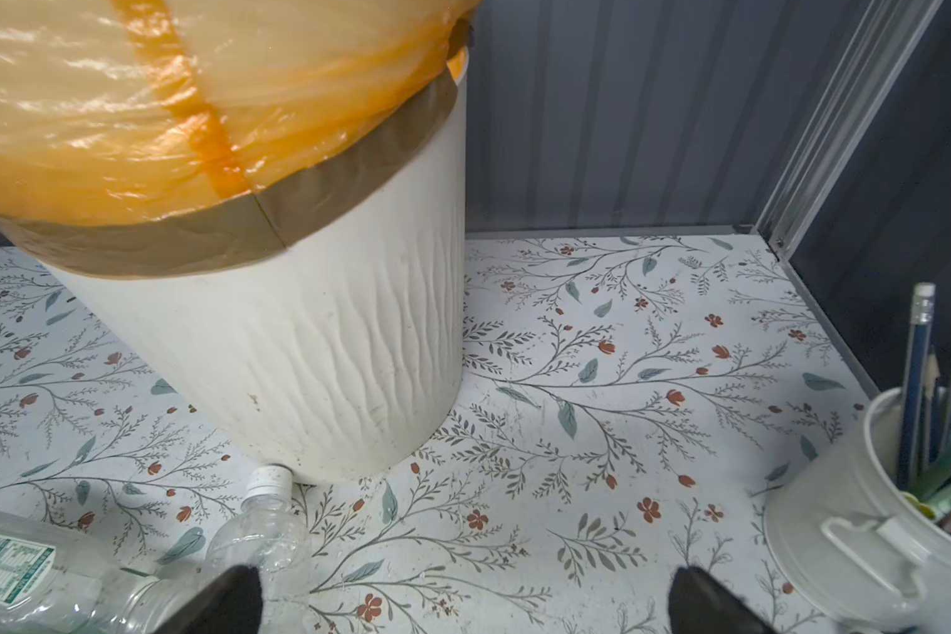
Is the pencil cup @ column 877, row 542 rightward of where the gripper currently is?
Yes.
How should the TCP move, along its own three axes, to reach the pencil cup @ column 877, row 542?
20.8 centimetres to the right, 8.9 centimetres down, 8.4 centimetres forward.
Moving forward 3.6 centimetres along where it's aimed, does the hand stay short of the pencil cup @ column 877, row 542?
Yes.
